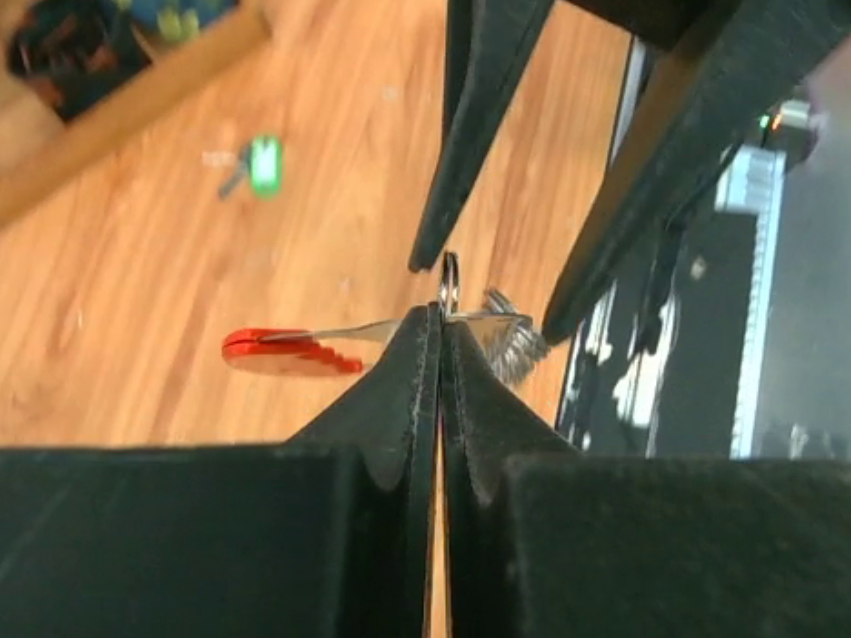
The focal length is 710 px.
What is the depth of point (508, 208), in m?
0.54
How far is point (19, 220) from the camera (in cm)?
54.3
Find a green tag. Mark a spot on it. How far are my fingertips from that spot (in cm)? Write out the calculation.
Where the fingertips would meet: at (438, 325), depth ~ 14.9 cm
Green tag: at (268, 148), depth ~ 55.1 cm
Forward = object depth - fingertip depth = 55.1 - 14.9 = 40.2 cm
Right of the fingertips ~ -13.4 cm
Down from the fingertips ~ -8.8 cm
Total distance = sqrt(forward**2 + right**2 + down**2) = sqrt(40.2**2 + (-13.4)**2 + (-8.8)**2) = 43.3 cm
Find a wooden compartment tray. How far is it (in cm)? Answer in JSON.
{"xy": [0, 144], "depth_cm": 55.9}
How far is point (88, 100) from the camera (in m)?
0.52
